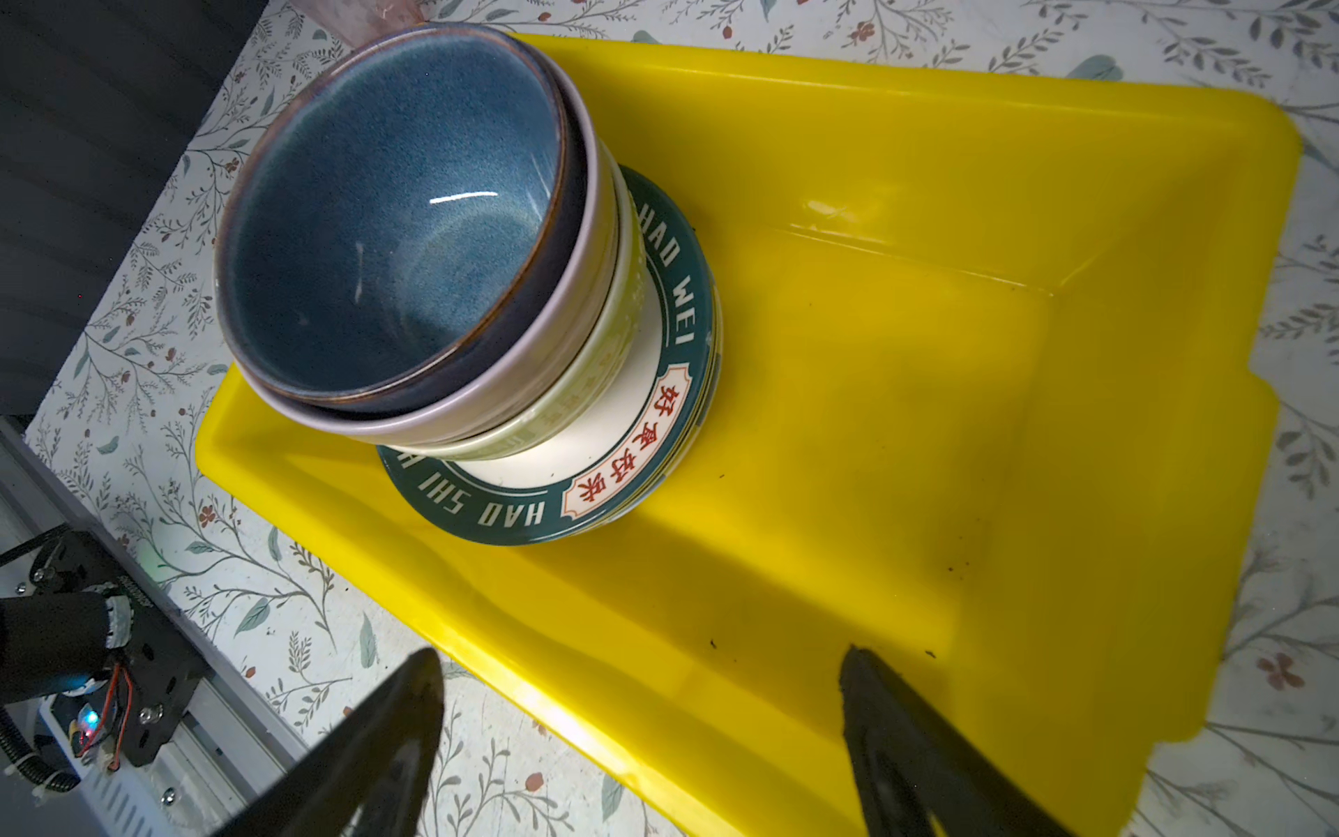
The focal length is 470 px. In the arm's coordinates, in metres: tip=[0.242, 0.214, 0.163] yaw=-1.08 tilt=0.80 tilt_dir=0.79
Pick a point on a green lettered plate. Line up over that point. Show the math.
Green lettered plate: at (623, 464)
Going straight down, the gripper lands at: (728, 606)
Offset right in the picture ~ -0.040 m
Offset up in the picture ~ 0.061 m
Picture right, in the arm's axes = (cos(yaw), sin(yaw)) = (cos(-1.08), sin(-1.08)) = (0.471, -0.882)
Picture up, in the arm's axes = (-sin(yaw), cos(yaw)) = (0.882, 0.471)
Move = offset right * picture right + offset up * picture up = -0.040 * (0.471, -0.882) + 0.061 * (0.882, 0.471) = (0.035, 0.064) m
Goal = tip + move = (0.242, 0.214) + (0.035, 0.064) = (0.277, 0.278) m
Distance to move = sqrt(0.035**2 + 0.064**2) = 0.073 m
Lined up already (within 0.02 m)? 0.073 >= 0.02, so no
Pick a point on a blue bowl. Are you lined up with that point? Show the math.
Blue bowl: at (391, 239)
Going straight down, the gripper lands at: (728, 606)
Offset right in the picture ~ -0.139 m
Offset up in the picture ~ 0.158 m
Picture right, in the arm's axes = (cos(yaw), sin(yaw)) = (cos(-1.08), sin(-1.08)) = (0.471, -0.882)
Picture up, in the arm's axes = (-sin(yaw), cos(yaw)) = (0.882, 0.471)
Move = offset right * picture right + offset up * picture up = -0.139 * (0.471, -0.882) + 0.158 * (0.882, 0.471) = (0.074, 0.197) m
Goal = tip + move = (0.242, 0.214) + (0.074, 0.197) = (0.316, 0.411) m
Distance to move = sqrt(0.074**2 + 0.197**2) = 0.210 m
Lined up (within 0.02 m)? 0.210 >= 0.02, so no
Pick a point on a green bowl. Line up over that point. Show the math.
Green bowl: at (605, 377)
Going straight down, the gripper lands at: (728, 606)
Offset right in the picture ~ -0.034 m
Offset up in the picture ~ 0.086 m
Picture right, in the arm's axes = (cos(yaw), sin(yaw)) = (cos(-1.08), sin(-1.08)) = (0.471, -0.882)
Picture up, in the arm's axes = (-sin(yaw), cos(yaw)) = (0.882, 0.471)
Move = offset right * picture right + offset up * picture up = -0.034 * (0.471, -0.882) + 0.086 * (0.882, 0.471) = (0.060, 0.070) m
Goal = tip + move = (0.242, 0.214) + (0.060, 0.070) = (0.302, 0.284) m
Distance to move = sqrt(0.060**2 + 0.070**2) = 0.092 m
Lined up already (within 0.02 m)? 0.092 >= 0.02, so no
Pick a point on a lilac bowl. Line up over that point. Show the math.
Lilac bowl: at (572, 340)
Going straight down, the gripper lands at: (728, 606)
Offset right in the picture ~ -0.034 m
Offset up in the picture ~ 0.087 m
Picture right, in the arm's axes = (cos(yaw), sin(yaw)) = (cos(-1.08), sin(-1.08)) = (0.471, -0.882)
Picture up, in the arm's axes = (-sin(yaw), cos(yaw)) = (0.882, 0.471)
Move = offset right * picture right + offset up * picture up = -0.034 * (0.471, -0.882) + 0.087 * (0.882, 0.471) = (0.061, 0.071) m
Goal = tip + move = (0.242, 0.214) + (0.061, 0.071) = (0.303, 0.285) m
Distance to move = sqrt(0.061**2 + 0.071**2) = 0.094 m
Lined up already (within 0.02 m)? 0.094 >= 0.02, so no
